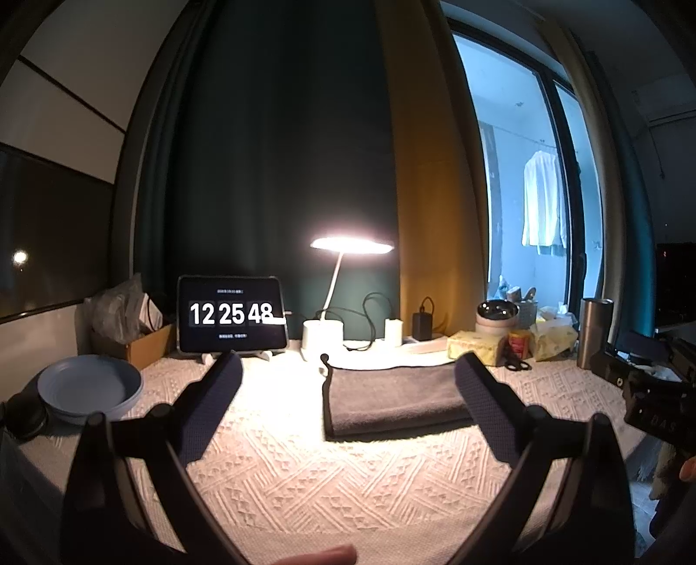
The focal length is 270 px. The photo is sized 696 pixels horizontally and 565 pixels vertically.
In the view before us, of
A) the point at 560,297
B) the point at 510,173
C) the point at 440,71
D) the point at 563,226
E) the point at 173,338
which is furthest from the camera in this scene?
the point at 510,173

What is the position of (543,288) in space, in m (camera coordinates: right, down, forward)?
(1.829, 0.062, 1.980)

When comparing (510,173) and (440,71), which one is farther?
(510,173)

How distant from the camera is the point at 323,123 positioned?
597 mm

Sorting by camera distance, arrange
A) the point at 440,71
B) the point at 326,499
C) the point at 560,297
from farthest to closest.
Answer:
the point at 560,297 → the point at 440,71 → the point at 326,499

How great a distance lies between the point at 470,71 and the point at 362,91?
229.6 cm

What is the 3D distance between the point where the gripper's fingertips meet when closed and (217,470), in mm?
223

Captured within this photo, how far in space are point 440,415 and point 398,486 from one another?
135mm

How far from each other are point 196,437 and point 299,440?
0.864ft

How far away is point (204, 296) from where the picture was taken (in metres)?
0.535

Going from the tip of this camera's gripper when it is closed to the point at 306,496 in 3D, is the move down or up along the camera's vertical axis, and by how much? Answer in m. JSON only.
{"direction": "down", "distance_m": 0.168}

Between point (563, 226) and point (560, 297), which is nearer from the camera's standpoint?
point (563, 226)

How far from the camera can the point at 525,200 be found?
5.786 feet

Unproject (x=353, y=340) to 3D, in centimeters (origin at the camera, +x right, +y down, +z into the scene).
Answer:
(1.8, 15.1, 68.0)

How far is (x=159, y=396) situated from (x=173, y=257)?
15.60 inches

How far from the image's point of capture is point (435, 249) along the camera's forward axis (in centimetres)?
66.9

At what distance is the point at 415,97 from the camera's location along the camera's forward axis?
0.601 metres

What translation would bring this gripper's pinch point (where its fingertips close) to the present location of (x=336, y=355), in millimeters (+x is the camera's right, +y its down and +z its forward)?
(-22, 131, 455)

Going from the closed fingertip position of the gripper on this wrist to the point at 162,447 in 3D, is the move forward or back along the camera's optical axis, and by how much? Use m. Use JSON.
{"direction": "back", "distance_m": 0.081}

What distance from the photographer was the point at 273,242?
2.086 feet

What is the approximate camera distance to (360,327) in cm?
67.3

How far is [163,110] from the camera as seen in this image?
0.485 meters

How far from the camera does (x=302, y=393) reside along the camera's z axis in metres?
0.406

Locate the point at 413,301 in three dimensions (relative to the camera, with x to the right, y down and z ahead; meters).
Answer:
(0.181, 0.054, 0.699)

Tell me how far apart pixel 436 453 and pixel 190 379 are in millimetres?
412

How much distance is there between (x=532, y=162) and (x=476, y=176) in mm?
1661

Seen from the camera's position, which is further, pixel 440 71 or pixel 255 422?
pixel 440 71
